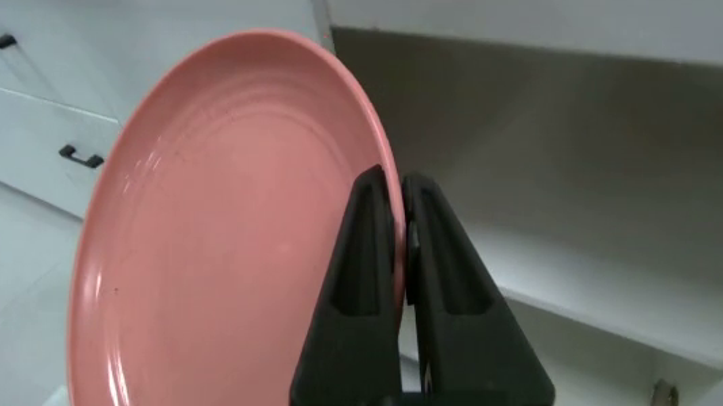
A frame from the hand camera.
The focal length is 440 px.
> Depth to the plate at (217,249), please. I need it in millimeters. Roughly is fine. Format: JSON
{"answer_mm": 165}
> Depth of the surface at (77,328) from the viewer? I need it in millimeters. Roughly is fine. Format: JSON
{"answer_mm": 181}
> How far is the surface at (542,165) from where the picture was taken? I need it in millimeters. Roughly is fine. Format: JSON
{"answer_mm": 577}
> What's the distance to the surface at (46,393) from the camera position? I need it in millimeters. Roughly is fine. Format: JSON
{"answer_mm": 961}
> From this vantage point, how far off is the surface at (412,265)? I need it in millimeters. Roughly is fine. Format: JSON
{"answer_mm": 96}
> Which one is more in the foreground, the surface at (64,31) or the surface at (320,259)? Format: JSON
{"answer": "surface at (320,259)"}
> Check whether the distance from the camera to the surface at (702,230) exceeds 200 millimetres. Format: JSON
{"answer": true}
